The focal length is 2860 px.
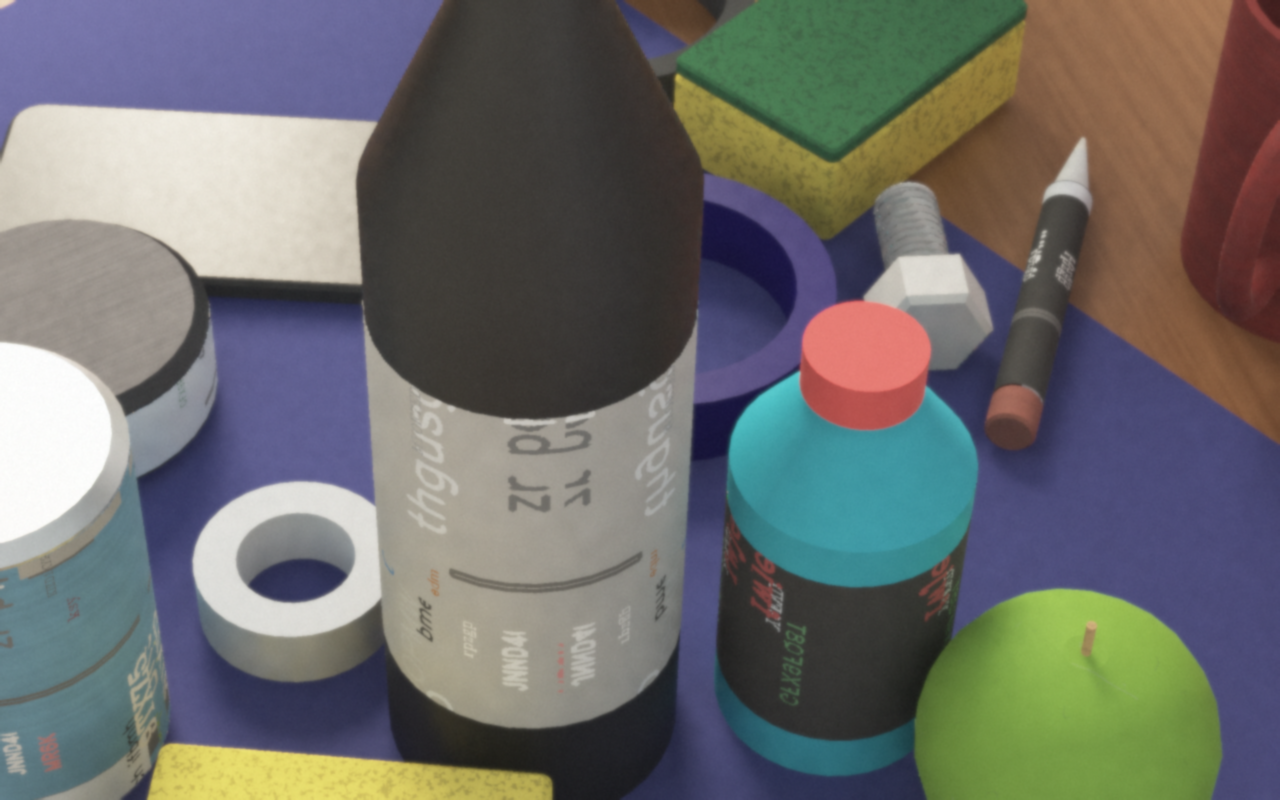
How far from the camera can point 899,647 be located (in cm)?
71.0

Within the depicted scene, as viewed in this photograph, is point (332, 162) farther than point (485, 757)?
Yes

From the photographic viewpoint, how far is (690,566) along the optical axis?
0.792 metres

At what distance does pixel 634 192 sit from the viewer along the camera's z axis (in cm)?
59.7

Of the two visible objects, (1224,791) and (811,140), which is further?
(811,140)

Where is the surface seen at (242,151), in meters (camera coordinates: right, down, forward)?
(-0.124, -0.078, 0.895)

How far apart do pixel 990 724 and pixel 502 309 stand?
6.66 inches

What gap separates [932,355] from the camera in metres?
0.840

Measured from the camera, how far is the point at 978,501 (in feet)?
2.662

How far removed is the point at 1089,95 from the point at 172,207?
0.300m

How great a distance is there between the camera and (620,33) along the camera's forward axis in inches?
23.20

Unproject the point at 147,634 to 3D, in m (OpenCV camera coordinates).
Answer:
(-0.122, 0.058, 0.709)

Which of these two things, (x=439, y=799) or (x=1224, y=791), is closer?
(x=439, y=799)

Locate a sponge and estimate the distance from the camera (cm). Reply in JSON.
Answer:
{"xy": [844, 94], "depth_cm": 87.4}

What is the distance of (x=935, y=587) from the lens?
2.301 ft

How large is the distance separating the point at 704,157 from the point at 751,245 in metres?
0.050

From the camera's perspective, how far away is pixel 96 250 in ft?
2.701

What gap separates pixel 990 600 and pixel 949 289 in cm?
9.6

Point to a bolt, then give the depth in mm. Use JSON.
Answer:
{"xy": [927, 276], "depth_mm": 830}
